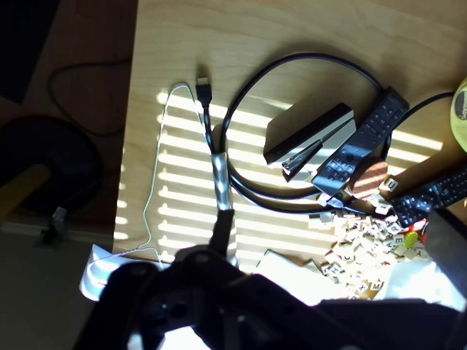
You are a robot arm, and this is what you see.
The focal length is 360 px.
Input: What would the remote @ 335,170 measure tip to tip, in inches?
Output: 7.0 in or so.
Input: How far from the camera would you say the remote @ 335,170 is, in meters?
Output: Roughly 0.535 m from the viewpoint.
